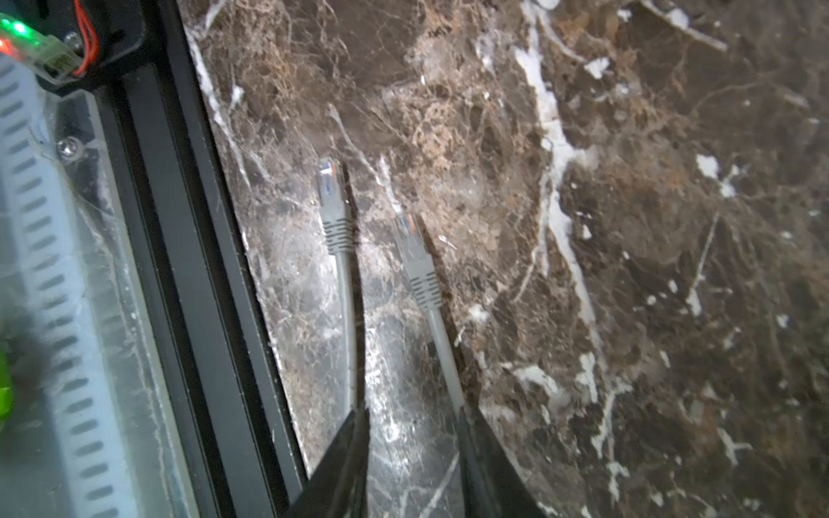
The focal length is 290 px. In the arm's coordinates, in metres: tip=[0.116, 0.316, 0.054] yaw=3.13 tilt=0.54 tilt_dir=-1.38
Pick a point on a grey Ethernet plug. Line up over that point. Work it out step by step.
Grey Ethernet plug: at (415, 255)
Spot straight below the gripper: (422, 376)
Error right in the image ≈ -0.003 m
Error up in the image ≈ 0.053 m
Image right, in the arm's axes = (cos(yaw), sin(yaw)) = (cos(3.13), sin(3.13)) = (-1.000, 0.012)
Image up, in the arm's axes = (-sin(yaw), cos(yaw)) = (-0.012, -1.000)
Move = error right × image right + error up × image up = -0.003 × (-1.000, 0.012) + 0.053 × (-0.012, -1.000) = (0.002, -0.053) m
Target = tip + move = (0.116, 0.316) + (0.002, -0.053) = (0.118, 0.263) m
Length of the move = √(0.002² + (-0.053)²) = 0.053 m
Already lined up (within 0.02 m)? 0.053 ≥ 0.02, so no
